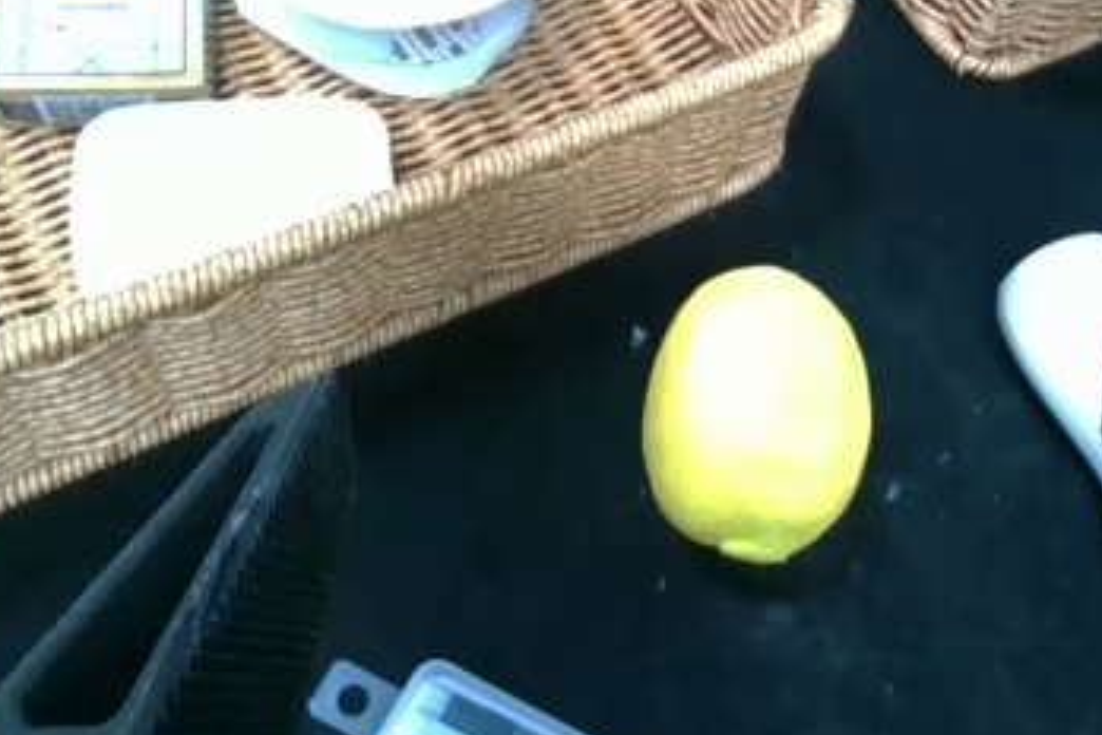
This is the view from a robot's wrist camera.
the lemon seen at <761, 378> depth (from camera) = 0.257 meters.
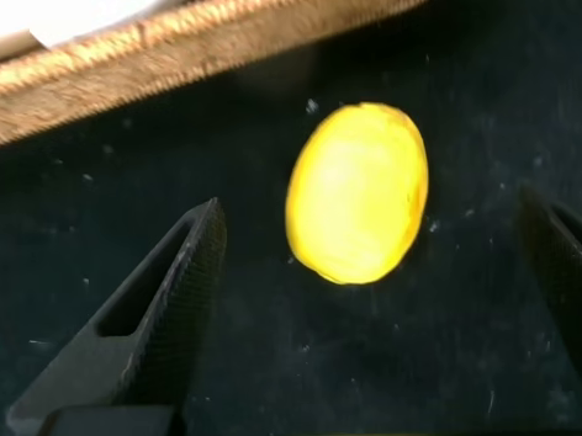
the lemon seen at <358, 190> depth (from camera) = 0.154 meters.
